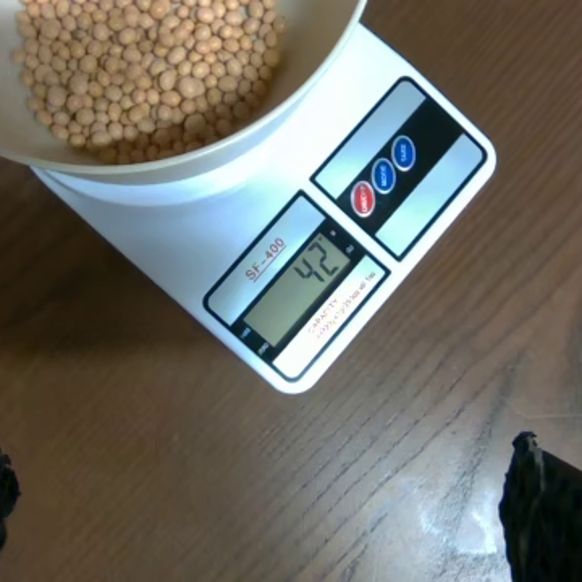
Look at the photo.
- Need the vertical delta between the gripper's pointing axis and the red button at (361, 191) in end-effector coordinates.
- Up 0.7 centimeters.
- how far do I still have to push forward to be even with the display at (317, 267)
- 14.8 centimeters.
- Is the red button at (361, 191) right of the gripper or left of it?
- Right.
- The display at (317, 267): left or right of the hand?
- Right.
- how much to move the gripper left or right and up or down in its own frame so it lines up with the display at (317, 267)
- Right 2.5 centimeters, then down 2.3 centimeters.
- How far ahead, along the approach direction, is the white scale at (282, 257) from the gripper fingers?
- 14.9 centimeters.
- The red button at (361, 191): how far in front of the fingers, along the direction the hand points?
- 16.7 centimeters.
